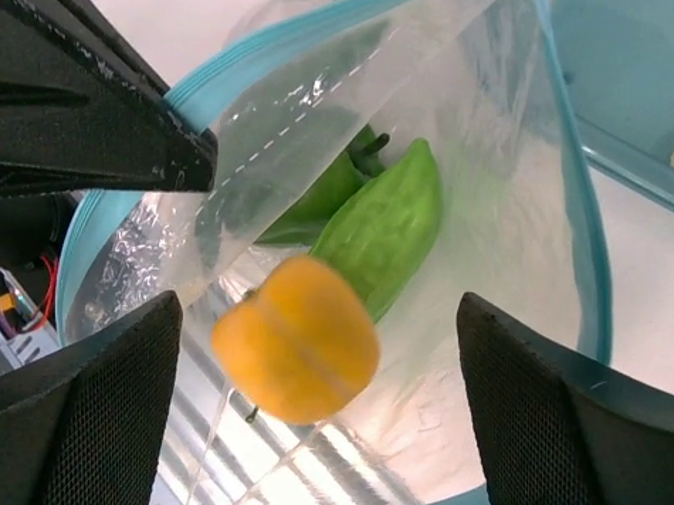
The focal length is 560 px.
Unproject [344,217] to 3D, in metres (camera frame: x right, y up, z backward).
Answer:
(0.003, 0.016, -0.253)

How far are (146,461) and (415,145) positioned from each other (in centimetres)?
19.7

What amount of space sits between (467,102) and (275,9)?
0.488 feet

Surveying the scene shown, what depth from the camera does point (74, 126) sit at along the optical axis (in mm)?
127

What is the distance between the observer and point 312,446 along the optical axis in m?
0.335

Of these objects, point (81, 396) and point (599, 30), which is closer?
point (81, 396)

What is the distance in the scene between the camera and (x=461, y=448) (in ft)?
1.027

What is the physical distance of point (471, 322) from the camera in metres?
0.137

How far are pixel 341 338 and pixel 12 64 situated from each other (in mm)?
151

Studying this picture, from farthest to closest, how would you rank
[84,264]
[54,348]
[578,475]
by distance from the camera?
[54,348] → [84,264] → [578,475]

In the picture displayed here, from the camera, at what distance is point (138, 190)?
0.460 ft

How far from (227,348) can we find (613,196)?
226mm

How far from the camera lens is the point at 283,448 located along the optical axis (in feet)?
1.115

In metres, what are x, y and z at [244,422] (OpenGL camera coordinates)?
(-0.059, -0.108, -0.349)

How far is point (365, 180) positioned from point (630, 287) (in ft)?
0.511

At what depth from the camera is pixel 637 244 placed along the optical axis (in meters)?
0.304

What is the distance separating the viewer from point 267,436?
344 mm

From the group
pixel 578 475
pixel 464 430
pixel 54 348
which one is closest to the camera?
pixel 578 475

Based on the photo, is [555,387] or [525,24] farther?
[525,24]

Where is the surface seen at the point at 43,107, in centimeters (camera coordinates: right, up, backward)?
(-6.6, 3.3, -12.3)

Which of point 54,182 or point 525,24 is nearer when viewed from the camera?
point 54,182

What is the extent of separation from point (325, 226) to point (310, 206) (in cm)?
1.5

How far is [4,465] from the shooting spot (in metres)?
0.064
